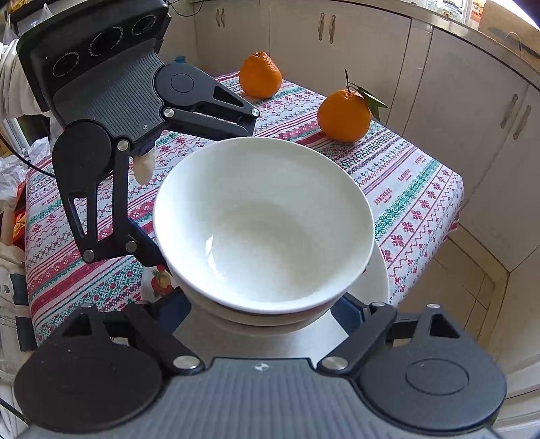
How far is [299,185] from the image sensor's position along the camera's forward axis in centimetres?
14.8

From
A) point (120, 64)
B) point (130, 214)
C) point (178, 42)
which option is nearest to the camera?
point (120, 64)

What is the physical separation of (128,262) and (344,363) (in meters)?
0.230

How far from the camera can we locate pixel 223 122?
0.172 meters

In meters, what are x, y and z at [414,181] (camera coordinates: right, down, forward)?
(0.219, -0.073, 0.306)

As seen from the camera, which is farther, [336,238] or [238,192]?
[238,192]

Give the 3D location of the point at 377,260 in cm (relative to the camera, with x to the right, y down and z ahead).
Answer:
(9.2, 2.2, 18.4)

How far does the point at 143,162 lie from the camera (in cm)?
19.2

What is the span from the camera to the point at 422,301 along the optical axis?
743 millimetres

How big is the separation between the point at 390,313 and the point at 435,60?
95.8 cm

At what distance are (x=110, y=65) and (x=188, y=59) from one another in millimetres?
1974

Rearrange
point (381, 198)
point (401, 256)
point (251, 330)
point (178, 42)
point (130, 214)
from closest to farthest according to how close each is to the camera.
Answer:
point (251, 330)
point (401, 256)
point (130, 214)
point (381, 198)
point (178, 42)

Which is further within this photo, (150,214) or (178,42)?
(178,42)

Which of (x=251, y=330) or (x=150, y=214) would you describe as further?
(x=150, y=214)

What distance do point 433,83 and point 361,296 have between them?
906mm

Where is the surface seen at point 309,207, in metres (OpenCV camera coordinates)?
(0.028, -0.015, 0.146)

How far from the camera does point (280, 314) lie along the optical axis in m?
0.086

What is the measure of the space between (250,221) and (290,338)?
0.086 meters

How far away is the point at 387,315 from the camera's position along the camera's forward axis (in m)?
0.086

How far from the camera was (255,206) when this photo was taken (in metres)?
0.152

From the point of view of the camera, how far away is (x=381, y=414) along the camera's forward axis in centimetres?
3.7

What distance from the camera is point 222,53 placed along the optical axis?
55.47 inches

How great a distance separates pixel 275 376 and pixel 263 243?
0.318 ft
